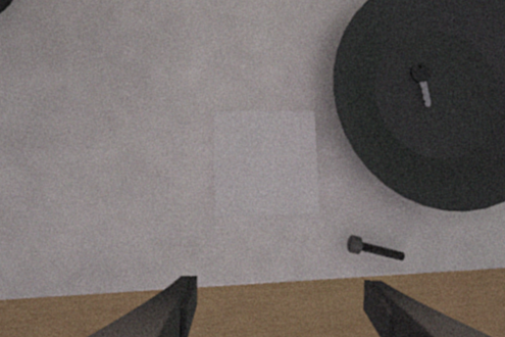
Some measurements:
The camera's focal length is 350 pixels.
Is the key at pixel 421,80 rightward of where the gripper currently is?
Yes.
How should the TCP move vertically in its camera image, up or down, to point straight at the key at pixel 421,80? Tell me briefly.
Up from the camera's view.
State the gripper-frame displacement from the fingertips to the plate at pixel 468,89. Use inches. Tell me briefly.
8.0 in to the right, 3.2 in up and 9.5 in forward.
